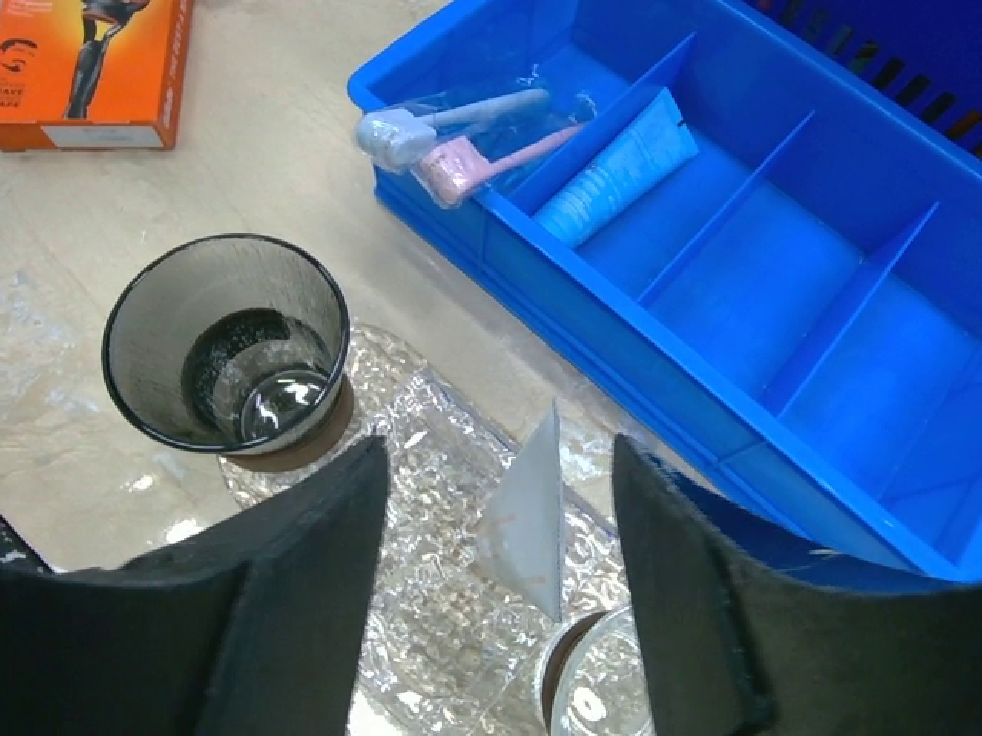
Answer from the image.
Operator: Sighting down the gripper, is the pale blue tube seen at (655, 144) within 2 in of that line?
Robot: No
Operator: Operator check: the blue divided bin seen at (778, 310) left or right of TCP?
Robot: It's right for the blue divided bin seen at (778, 310).
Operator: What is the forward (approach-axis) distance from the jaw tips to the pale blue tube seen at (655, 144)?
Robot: About 25.9 cm along the axis.
